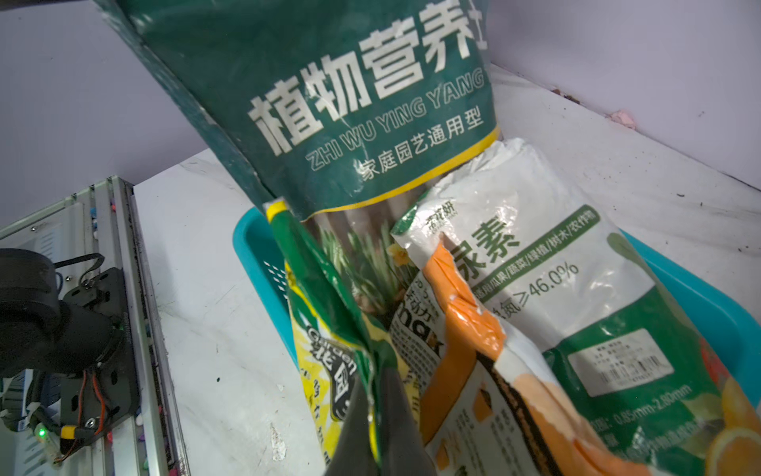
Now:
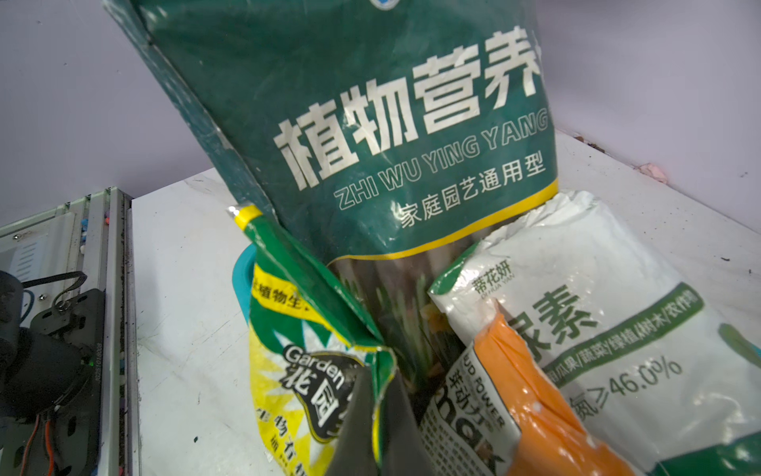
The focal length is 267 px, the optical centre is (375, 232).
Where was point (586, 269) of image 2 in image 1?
[512, 202]
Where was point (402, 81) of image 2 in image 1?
[352, 55]
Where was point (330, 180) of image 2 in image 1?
[301, 146]
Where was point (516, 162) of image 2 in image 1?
[457, 117]
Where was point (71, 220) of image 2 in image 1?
[81, 209]
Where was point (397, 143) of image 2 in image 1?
[353, 109]
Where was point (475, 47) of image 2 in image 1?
[410, 19]
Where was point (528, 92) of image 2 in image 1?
[463, 54]
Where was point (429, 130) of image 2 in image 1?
[381, 95]
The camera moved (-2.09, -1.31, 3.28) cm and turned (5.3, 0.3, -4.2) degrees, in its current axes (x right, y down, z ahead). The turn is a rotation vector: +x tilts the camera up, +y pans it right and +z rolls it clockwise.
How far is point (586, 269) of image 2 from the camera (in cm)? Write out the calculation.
In image 1: (512, 202)
Lens distortion: small
With the camera's turn undone = (512, 202) rotated by (-5.3, -0.3, 4.2) degrees = (511, 237)
Disparity in x = 511 − 586 = -75 px
Pixels from centre = 511 − 375 = 136 px
Depth = (focal length × move right − pixels from centre × move ahead) ÷ disparity = (267 × (-2.09) − 136 × 3.28) ÷ (-75) = (-558.03 − 446.08) ÷ (-75) = -1004.11 ÷ (-75) = 13.4 cm
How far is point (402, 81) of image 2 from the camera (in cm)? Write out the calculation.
In image 1: (352, 55)
Lens distortion: small, but non-square pixels can throw off triangulation
Depth by eye ≈ 12.9 cm
